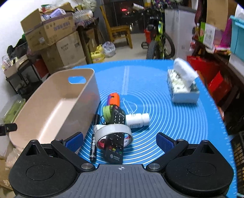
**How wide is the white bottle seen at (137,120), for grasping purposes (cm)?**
approx. 3.7 centimeters

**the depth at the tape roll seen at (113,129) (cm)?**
approx. 21.3 centimeters

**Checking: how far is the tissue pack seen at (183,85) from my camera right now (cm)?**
approx. 31.2 centimeters

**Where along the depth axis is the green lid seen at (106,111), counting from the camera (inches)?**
approx. 11.7 inches

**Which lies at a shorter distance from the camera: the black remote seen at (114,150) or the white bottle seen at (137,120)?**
the black remote

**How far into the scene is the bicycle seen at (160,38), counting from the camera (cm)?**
approx. 84.8 centimeters

